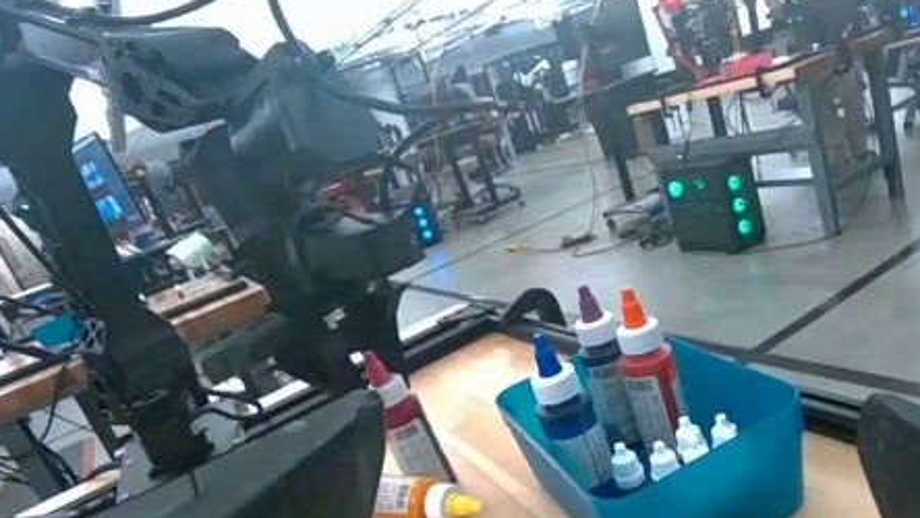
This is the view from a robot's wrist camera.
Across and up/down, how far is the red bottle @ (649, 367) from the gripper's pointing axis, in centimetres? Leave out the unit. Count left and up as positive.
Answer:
[-4.0, -9.8]
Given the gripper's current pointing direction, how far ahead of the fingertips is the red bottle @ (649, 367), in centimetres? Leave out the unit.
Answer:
25.7
